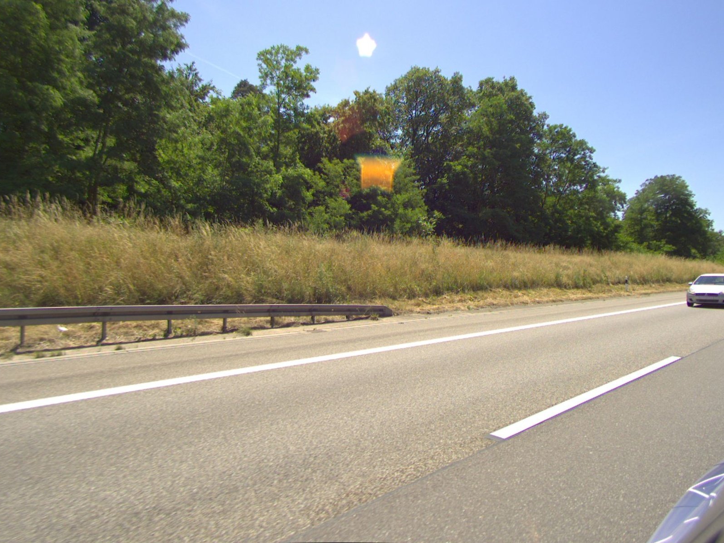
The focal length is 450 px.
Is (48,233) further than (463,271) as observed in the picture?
No

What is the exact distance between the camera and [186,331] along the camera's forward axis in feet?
32.2

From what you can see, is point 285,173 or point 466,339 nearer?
point 466,339

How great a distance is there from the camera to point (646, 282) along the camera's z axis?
3734 cm

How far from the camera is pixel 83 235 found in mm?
10794

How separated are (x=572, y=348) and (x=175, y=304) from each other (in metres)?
8.18

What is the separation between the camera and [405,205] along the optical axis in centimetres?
3761

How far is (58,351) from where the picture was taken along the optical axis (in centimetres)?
767

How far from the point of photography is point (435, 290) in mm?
18836

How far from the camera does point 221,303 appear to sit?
1230 cm

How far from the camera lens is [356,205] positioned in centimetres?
3353

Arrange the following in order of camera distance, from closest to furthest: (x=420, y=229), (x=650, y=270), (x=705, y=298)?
(x=705, y=298)
(x=420, y=229)
(x=650, y=270)

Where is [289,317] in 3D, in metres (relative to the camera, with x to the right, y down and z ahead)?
(-1.97, 1.20, 12.22)

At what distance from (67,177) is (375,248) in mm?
12649

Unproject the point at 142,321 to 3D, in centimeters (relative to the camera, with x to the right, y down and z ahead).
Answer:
(-485, 106, 973)

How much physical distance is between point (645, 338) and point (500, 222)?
122 feet

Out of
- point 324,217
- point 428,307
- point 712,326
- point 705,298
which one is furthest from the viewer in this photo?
point 324,217

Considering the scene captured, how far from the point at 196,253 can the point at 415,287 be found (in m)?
8.76

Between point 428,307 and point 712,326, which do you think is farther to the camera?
point 428,307

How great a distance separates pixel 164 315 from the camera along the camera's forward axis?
9513mm

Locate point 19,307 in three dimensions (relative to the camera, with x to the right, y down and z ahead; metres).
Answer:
(-7.21, 0.73, 9.14)

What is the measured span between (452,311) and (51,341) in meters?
12.0

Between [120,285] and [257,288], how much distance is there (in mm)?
3721
